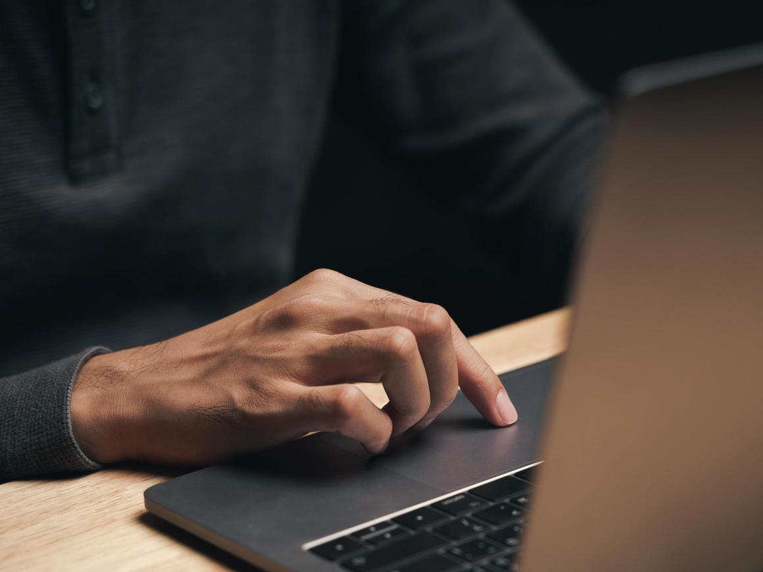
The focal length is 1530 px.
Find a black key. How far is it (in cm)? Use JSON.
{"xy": [392, 552], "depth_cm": 53.1}
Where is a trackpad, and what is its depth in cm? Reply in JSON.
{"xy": [469, 437], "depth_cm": 62.4}
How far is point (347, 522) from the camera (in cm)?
55.6
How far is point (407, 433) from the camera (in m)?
0.628
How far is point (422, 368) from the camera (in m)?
0.606
